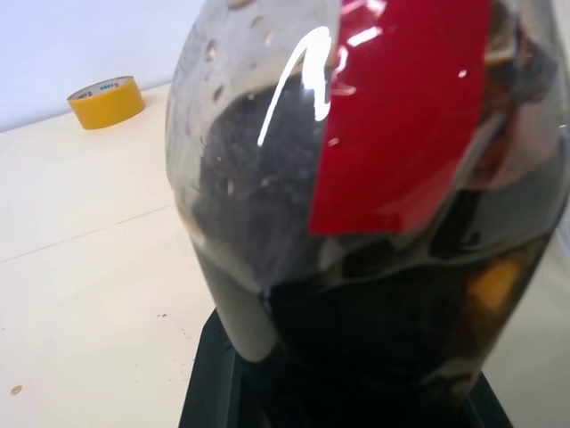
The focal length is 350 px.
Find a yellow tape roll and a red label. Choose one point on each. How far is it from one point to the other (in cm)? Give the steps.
Yellow tape roll: pixel (109, 102), depth ~ 42.0 cm
Red label: pixel (406, 89), depth ~ 9.0 cm
Gap across the image ~ 26.4 cm
Depth gap = 42.0 - 9.0 = 33.0 cm
Total distance = sqrt(gap across the image**2 + depth gap**2) = sqrt(26.4**2 + 33.0**2) = 42.3 cm
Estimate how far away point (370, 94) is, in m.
0.089
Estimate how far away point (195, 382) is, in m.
0.058
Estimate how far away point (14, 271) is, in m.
0.223
